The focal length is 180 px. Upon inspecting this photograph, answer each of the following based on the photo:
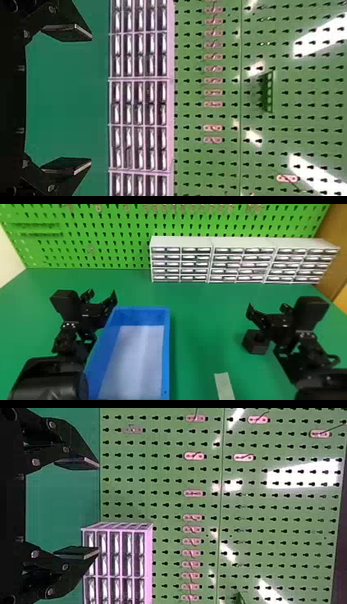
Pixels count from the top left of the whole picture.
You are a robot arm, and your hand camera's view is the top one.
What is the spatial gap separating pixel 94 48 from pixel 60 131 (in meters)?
0.277

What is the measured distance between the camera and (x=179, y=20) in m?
0.759

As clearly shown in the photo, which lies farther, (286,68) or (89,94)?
(286,68)

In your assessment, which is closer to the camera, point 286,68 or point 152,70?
point 152,70

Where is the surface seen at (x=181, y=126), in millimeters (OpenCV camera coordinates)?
(30, 114, 762)

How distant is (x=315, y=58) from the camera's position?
69.1cm

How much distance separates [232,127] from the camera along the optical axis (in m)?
0.758

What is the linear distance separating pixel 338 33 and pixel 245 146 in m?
0.570

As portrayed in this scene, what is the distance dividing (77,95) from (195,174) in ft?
1.857

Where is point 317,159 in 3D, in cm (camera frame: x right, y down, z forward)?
(56.9, 23.9, 69.2)

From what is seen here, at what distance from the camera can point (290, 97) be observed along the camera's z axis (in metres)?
0.704

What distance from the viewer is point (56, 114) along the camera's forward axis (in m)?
0.423

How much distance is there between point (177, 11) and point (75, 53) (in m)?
0.480

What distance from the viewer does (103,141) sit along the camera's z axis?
61.0 centimetres

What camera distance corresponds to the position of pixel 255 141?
2.410ft

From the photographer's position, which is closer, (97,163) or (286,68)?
(97,163)

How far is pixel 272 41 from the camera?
27.99 inches
